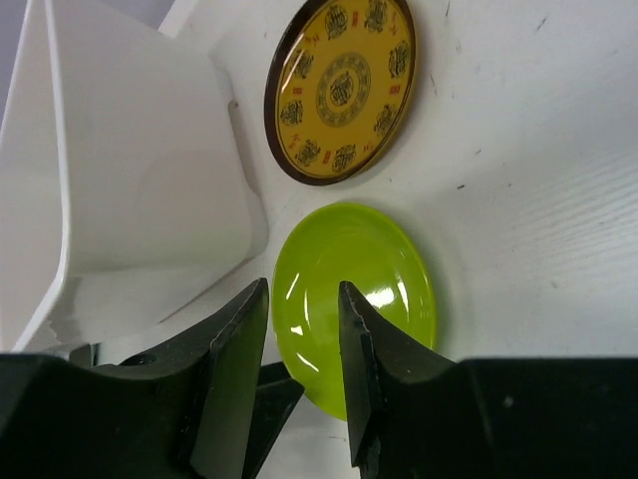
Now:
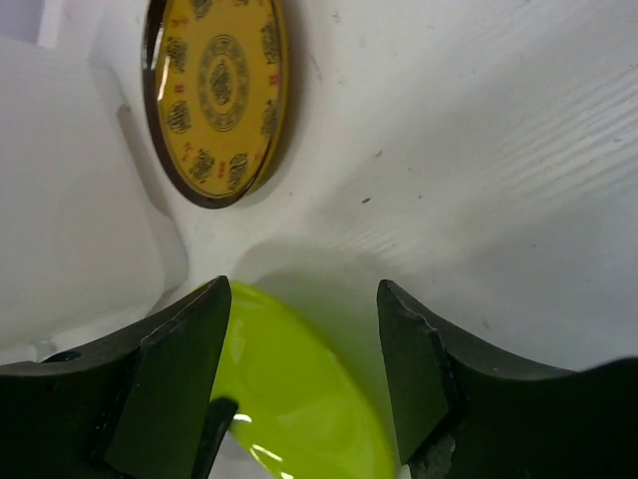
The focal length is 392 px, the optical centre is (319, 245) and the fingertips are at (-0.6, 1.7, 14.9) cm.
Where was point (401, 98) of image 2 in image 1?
[505, 112]
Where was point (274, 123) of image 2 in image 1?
[390, 122]
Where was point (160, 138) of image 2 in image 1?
[273, 125]
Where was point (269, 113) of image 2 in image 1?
[384, 115]
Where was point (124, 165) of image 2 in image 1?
[229, 146]
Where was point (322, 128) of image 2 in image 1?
[430, 130]
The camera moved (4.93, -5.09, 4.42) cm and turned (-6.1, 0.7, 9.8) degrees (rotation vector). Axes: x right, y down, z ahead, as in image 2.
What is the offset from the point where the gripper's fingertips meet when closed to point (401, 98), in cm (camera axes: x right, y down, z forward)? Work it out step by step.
Match in image 1: (505, 112)
Lens distortion: small
With the camera's turn undone = (505, 112) rotated by (6.1, -0.7, -9.8) degrees = (478, 33)
Parallax in x = 478 − 401 = 77 px
Pixels from centre = 478 − 319 = 159 px
Depth = (focal length × move right − pixels from centre × move ahead) / parallax = (392 × 4.93 − 159 × 4.42) / 77 = (1932.56 − 702.78) / 77 = 1229.78 / 77 = 16.0 cm
Right of the camera = (x − centre x) × depth / focal length = (401 − 319) × 16.0 / 392 = 3.3 cm
Down from the camera = (y − centre y) × depth / focal length = (98 − 245) × 16.0 / 392 = -6.0 cm
From the fingertips = (right, down, depth) − fingertips = (3.3, -6.0, 16.0) − (-0.6, 1.7, 14.9) = (3.9, -7.7, 1.1) cm
Between the fingers? no
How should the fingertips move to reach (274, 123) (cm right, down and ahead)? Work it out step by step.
Match in image 1: (390, 122)
Lens distortion: small
With the camera's turn undone = (390, 122) rotated by (6.1, -0.7, -9.8) degrees = (361, 64)
Parallax in x = 361 − 274 = 87 px
Pixels from centre = 361 − 319 = 42 px
Depth = (focal length × move right − pixels from centre × move ahead) / parallax = (392 × 4.93 − 42 × 4.42) / 87 = (1932.56 − 185.64) / 87 = 1746.92 / 87 = 20.1 cm
Right of the camera = (x − centre x) × depth / focal length = (274 − 319) × 20.1 / 392 = -2.3 cm
Down from the camera = (y − centre y) × depth / focal length = (123 − 245) × 20.1 / 392 = -6.3 cm
From the fingertips = (right, down, depth) − fingertips = (-2.3, -6.3, 20.1) − (-0.6, 1.7, 14.9) = (-1.7, -8.0, 5.2) cm
Between the fingers? no
